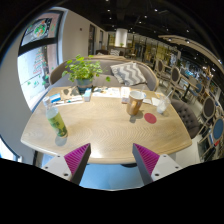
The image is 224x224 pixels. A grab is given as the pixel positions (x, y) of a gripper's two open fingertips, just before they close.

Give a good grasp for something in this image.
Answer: [[45, 109], [53, 100]]

